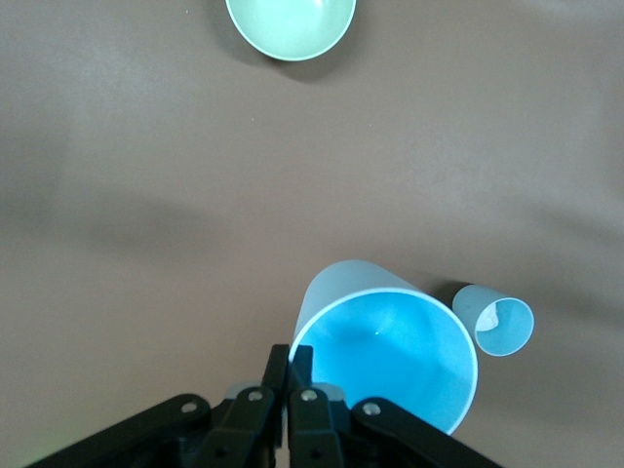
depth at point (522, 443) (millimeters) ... 596
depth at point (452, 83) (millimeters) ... 471
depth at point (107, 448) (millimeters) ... 92
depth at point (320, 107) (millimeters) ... 459
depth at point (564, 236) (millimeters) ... 531
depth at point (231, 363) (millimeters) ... 513
